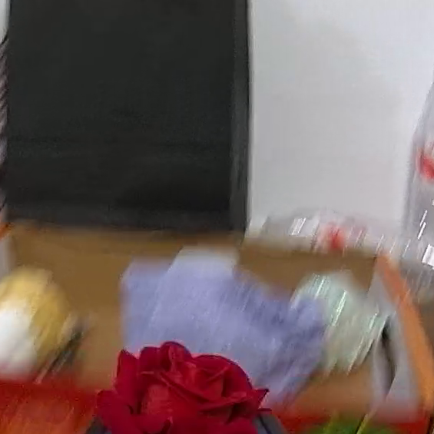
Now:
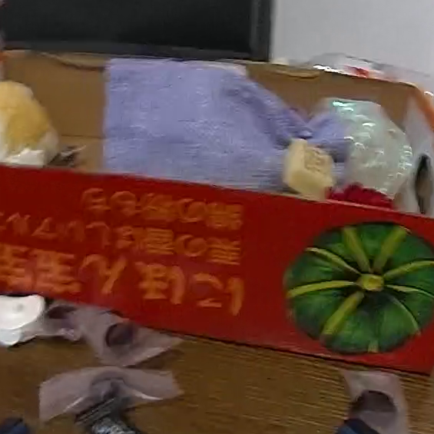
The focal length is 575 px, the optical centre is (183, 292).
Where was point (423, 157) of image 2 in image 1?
[387, 321]
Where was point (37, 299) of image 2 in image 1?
out of view
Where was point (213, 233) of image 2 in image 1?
hidden
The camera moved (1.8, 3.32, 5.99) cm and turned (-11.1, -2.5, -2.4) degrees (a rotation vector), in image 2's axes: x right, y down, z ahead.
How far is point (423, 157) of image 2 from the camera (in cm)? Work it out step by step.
Same point in image 1: (387, 321)
Lens distortion: too large to triangulate
Depth ≈ 30.9 cm
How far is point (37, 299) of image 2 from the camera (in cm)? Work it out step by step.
Same point in image 1: out of view, so can't triangulate
Depth ≈ 24.6 cm
